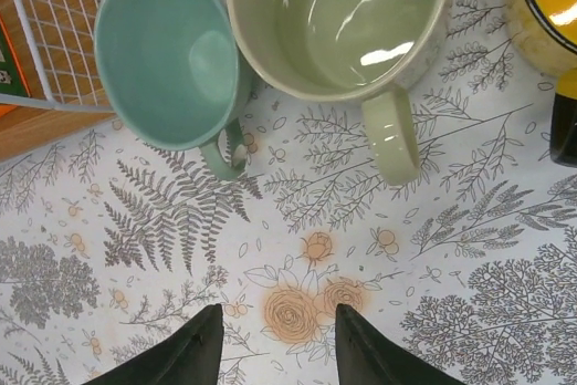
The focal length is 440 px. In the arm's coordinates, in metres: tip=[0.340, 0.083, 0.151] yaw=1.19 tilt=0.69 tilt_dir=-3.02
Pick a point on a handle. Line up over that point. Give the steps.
Handle: pixel (386, 111)
Spot straight below the gripper: (362, 231)
Offset right in the image ≈ 0.022 m
Offset up in the image ≈ 0.068 m
Image right, in the arm's axes = (cos(yaw), sin(yaw)) = (cos(1.19), sin(1.19)) = (0.372, 0.928)
Image up, in the arm's axes = (-sin(yaw), cos(yaw)) = (-0.928, 0.372)
Move = offset right · image right + offset up · image up = 0.022 · (0.372, 0.928) + 0.068 · (-0.928, 0.372) = (-0.055, 0.046) m
Target = tip + move = (0.340, 0.083) + (-0.055, 0.046) = (0.285, 0.129) m
Length of the move = √((-0.055)² + 0.046²) = 0.072 m
Already lined up (within 0.02 m)? 0.072 ≥ 0.02, so no
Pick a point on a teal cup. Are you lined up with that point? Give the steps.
Teal cup: pixel (175, 72)
Spot straight below the gripper: (362, 231)
Offset right in the image ≈ -0.119 m
Offset up in the image ≈ 0.097 m
Image right, in the arm's axes = (cos(yaw), sin(yaw)) = (cos(1.19), sin(1.19)) = (0.372, 0.928)
Image up, in the arm's axes = (-sin(yaw), cos(yaw)) = (-0.928, 0.372)
Move = offset right · image right + offset up · image up = -0.119 · (0.372, 0.928) + 0.097 · (-0.928, 0.372) = (-0.134, -0.074) m
Target = tip + move = (0.340, 0.083) + (-0.134, -0.074) = (0.206, 0.009) m
Length of the move = √((-0.134)² + (-0.074)²) = 0.153 m
Lined up (within 0.02 m)? 0.153 ≥ 0.02, so no
